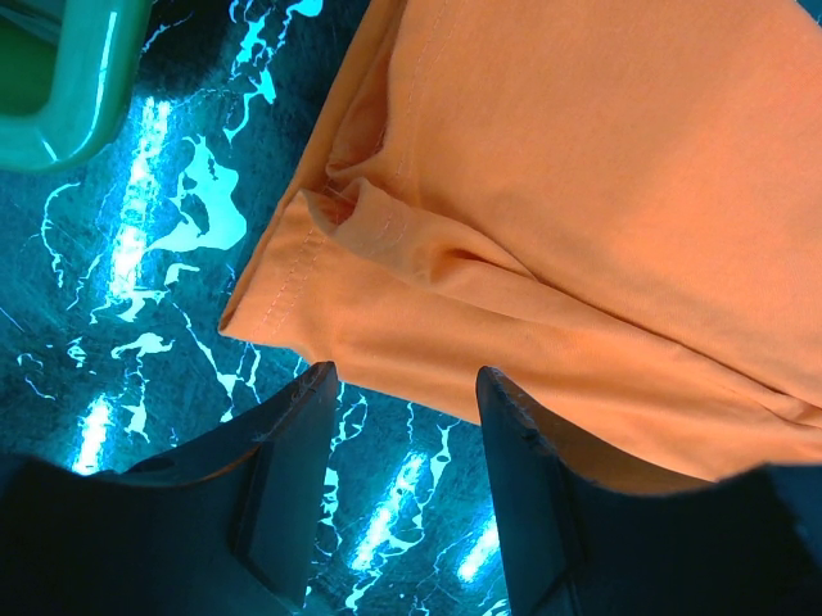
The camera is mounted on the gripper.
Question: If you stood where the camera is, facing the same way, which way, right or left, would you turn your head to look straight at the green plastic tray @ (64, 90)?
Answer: left

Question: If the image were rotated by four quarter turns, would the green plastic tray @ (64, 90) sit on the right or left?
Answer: left

